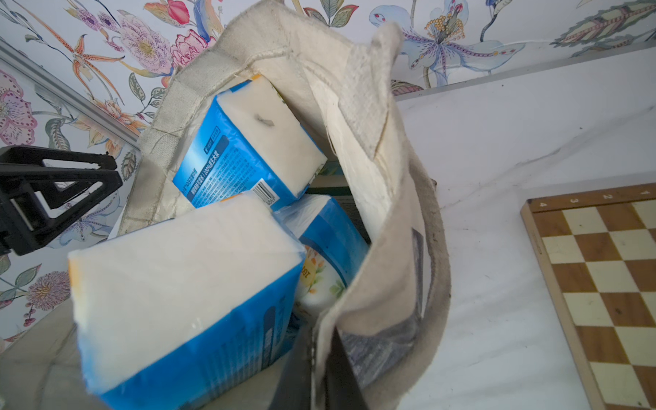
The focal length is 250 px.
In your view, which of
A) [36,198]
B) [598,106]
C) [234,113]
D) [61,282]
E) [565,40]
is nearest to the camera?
[234,113]

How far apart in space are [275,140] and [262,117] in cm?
1.7

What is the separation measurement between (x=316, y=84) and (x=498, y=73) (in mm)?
421

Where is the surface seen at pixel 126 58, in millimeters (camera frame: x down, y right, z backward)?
(-308, -456, -524)

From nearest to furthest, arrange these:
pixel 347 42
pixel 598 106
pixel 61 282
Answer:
pixel 347 42 < pixel 598 106 < pixel 61 282

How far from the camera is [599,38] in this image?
37.1 cm

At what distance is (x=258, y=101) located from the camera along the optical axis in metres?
0.167

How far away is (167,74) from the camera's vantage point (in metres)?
0.542

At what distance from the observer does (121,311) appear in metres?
0.080

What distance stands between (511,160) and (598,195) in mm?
94

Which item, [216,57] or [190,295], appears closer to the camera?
[190,295]

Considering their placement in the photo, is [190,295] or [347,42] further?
[347,42]

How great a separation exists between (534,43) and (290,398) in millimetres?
540

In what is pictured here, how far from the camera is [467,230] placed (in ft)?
1.063

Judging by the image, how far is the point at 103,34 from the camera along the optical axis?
0.481 meters

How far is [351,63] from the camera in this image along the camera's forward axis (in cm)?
12.2

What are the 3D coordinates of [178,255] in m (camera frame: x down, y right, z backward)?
(0.019, -0.060, -0.096)

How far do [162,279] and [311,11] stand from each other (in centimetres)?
44.5

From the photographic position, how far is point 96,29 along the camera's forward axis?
0.473 metres

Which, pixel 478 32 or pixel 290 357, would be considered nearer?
pixel 290 357

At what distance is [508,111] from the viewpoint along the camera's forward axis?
1.214 ft

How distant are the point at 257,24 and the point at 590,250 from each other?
34.8cm

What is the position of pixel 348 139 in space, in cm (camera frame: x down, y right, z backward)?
(-3.4, 1.1, -13.3)
